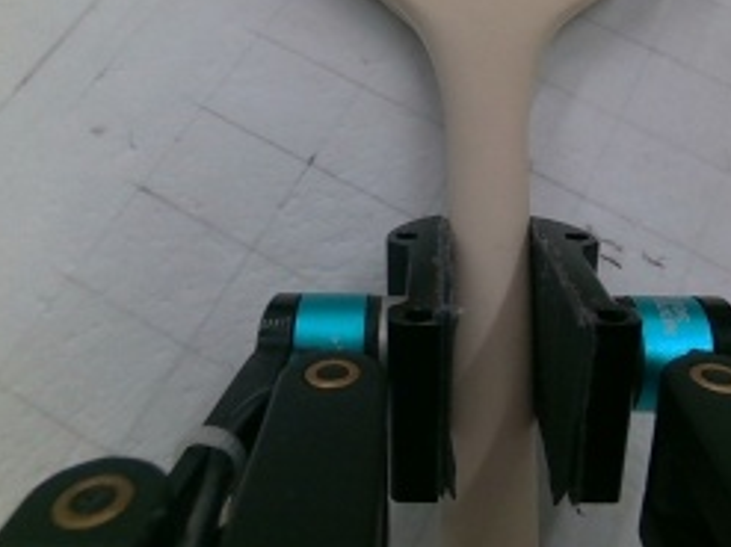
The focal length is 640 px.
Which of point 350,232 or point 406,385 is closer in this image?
point 406,385

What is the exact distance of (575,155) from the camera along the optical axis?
121 millimetres

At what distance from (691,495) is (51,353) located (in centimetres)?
9.7

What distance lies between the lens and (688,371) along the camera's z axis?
0.066 metres

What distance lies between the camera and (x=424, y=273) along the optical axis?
0.262 ft

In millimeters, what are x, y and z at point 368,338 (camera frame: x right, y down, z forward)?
(1, 7, 75)

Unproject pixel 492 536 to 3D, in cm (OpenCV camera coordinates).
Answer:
(1.7, 3.5, 8.6)

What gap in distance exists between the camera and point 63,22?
0.428ft

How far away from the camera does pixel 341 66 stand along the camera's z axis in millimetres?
127

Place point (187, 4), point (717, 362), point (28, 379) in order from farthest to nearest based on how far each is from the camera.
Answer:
point (187, 4), point (28, 379), point (717, 362)

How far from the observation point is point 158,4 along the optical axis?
13.2cm

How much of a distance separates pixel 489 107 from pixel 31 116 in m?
0.086

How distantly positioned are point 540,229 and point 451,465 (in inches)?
1.40

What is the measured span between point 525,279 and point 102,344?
0.231 feet

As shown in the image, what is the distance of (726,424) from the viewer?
0.058 meters

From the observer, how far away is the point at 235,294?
0.113m

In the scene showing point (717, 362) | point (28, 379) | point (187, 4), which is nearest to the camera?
point (717, 362)

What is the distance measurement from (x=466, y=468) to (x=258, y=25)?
9.5cm

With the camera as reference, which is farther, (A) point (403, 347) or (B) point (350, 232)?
(B) point (350, 232)

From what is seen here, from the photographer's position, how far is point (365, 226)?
11.7 centimetres

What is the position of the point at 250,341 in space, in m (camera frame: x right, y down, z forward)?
(-0.019, 0.011, 0.111)

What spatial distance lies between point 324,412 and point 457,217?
0.042 metres

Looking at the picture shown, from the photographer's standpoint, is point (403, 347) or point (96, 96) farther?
point (96, 96)
